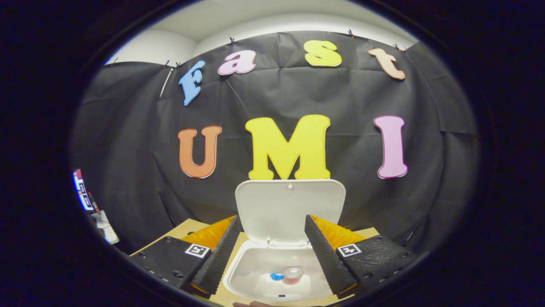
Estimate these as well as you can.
**which of the spot at pixel column 181, row 91 and the spot at pixel column 342, row 97 does the camera see from farther away
Answer in a sentence.**
Between the spot at pixel column 181, row 91 and the spot at pixel column 342, row 97, the more distant from the lens is the spot at pixel column 181, row 91.

**Who's farther from the camera here, the spot at pixel column 272, row 88 or the spot at pixel column 200, row 152? Answer in a sentence.**
From the camera's viewpoint, the farther of the spot at pixel column 272, row 88 and the spot at pixel column 200, row 152 is the spot at pixel column 200, row 152.

**How far back from the lens is the spot at pixel column 369, row 84 (metres)? Answer in a sentence.**
The depth of the spot at pixel column 369, row 84 is 0.416 metres.

**How do the spot at pixel column 214, row 138 and the spot at pixel column 354, row 103 compare, which is closer to the camera? Answer in a sentence.**
Of the spot at pixel column 214, row 138 and the spot at pixel column 354, row 103, the camera is closer to the spot at pixel column 354, row 103.

**Compute the norm of the vector from the spot at pixel column 214, row 138 to the spot at pixel column 369, row 84. (Unit: metres) Answer in a sentence.**
The segment joining the spot at pixel column 214, row 138 and the spot at pixel column 369, row 84 has a length of 0.805 metres.

